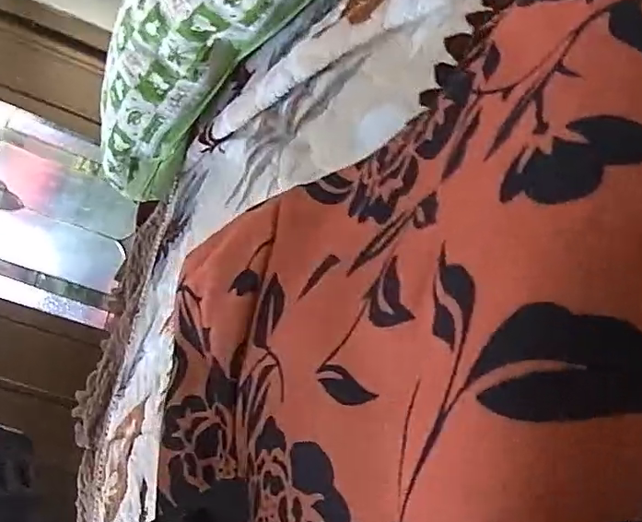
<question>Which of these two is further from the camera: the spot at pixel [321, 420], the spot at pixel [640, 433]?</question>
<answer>the spot at pixel [321, 420]</answer>
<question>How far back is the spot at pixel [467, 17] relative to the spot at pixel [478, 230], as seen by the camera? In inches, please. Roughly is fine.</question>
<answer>7 inches</answer>
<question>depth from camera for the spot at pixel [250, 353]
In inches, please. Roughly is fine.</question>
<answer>8 inches</answer>
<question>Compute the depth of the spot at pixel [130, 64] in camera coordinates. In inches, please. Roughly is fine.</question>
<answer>23 inches</answer>
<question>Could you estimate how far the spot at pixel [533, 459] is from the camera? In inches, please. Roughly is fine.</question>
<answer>3 inches</answer>
